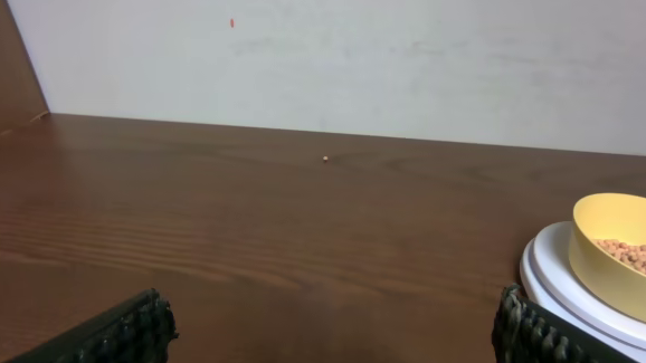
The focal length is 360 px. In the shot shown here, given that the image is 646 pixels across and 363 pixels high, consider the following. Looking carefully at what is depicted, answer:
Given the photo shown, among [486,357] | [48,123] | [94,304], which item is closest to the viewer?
[486,357]

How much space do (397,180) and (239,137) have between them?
10.39 inches

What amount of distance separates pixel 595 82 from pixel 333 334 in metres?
0.541

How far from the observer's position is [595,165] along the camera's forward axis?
0.539 m

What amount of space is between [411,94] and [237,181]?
301 mm

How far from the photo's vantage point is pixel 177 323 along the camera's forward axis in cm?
28.3

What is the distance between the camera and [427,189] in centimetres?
46.7

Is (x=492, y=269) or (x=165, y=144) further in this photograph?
(x=165, y=144)

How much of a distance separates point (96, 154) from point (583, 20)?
70.9 centimetres

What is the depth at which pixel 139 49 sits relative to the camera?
0.584 meters

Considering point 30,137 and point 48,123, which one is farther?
point 48,123

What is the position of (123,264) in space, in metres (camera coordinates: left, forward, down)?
(0.183, 0.338, 0.076)

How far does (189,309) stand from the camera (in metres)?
0.294

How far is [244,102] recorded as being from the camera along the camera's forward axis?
607 millimetres

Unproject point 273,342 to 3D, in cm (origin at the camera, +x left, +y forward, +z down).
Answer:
(3.7, 27.0, 12.0)

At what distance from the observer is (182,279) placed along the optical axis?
0.323 metres

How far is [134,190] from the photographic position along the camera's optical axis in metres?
0.447

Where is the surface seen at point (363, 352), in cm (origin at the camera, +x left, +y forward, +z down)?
(-3.0, 26.4, 12.6)

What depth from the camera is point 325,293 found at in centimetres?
31.3

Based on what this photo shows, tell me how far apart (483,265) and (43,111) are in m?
0.740

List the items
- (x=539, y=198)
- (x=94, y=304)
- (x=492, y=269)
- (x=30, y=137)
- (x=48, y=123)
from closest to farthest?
(x=94, y=304)
(x=492, y=269)
(x=539, y=198)
(x=30, y=137)
(x=48, y=123)

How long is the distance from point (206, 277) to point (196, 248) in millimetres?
43

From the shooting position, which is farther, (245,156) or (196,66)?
(196,66)
